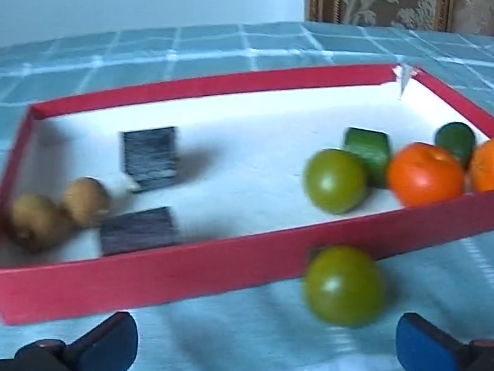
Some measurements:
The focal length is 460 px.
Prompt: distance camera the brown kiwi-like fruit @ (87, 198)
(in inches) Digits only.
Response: 8.5

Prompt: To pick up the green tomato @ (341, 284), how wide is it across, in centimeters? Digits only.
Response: 3.2

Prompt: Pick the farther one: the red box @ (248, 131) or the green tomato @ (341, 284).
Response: red box

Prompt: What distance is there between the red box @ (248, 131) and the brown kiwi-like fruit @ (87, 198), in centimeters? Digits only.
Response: 13.8

